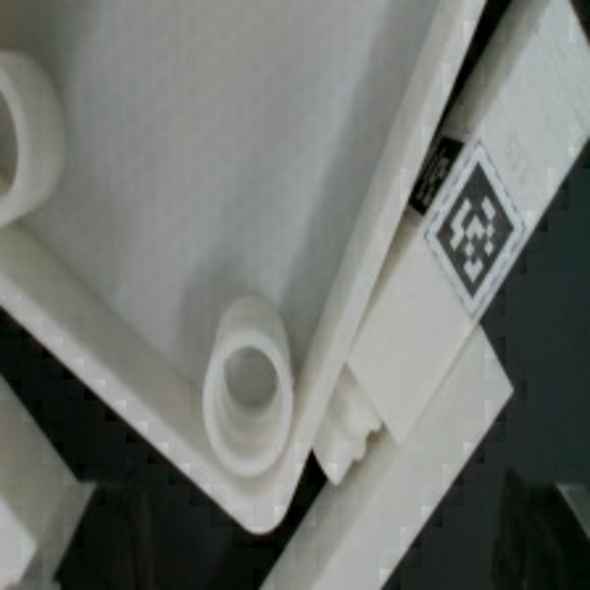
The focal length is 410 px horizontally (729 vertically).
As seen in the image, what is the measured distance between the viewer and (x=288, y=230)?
172 millimetres

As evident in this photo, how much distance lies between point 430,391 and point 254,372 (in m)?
0.073

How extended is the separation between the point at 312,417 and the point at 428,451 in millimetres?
46

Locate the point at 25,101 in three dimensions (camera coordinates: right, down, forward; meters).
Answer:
(-0.097, -0.038, 0.147)

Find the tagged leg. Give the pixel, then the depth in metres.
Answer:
[454, 264], 0.152 metres

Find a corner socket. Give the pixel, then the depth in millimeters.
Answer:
[248,385], 181 millimeters

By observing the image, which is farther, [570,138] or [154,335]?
[154,335]

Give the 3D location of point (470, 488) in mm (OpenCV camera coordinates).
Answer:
(81, 53, 198)

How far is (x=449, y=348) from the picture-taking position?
0.511 ft

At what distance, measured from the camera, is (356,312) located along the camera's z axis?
6.00 inches

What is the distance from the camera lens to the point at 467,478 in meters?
0.198

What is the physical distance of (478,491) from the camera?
7.82 inches

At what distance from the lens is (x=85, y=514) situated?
0.073m

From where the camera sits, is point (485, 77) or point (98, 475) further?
point (98, 475)

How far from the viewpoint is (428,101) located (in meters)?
0.141

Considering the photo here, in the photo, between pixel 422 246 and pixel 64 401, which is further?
pixel 64 401

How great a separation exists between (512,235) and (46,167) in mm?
171

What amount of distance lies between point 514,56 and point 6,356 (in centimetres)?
20.8

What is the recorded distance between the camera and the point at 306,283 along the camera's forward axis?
176 mm
